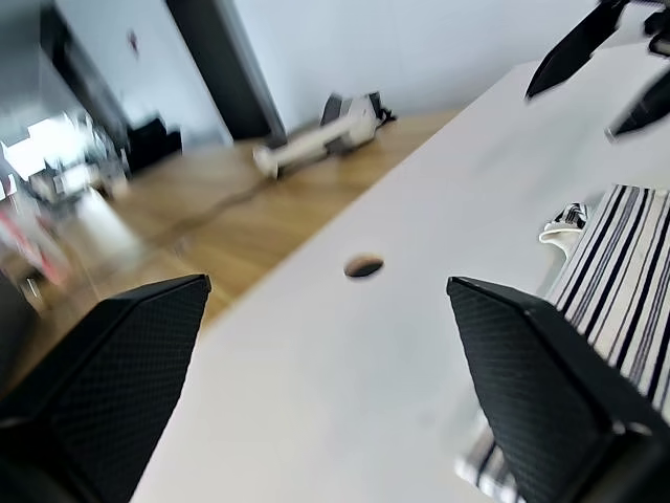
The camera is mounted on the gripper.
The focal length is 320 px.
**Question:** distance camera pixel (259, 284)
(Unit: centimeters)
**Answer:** approx. 40.1 cm

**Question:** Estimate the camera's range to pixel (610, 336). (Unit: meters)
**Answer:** approx. 0.197 m

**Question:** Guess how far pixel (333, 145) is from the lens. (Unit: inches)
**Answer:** approx. 28.7 in

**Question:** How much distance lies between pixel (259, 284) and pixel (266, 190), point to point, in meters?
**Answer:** approx. 0.365 m

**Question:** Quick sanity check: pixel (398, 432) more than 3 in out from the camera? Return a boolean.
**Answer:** true

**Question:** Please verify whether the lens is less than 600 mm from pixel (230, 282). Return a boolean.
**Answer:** true

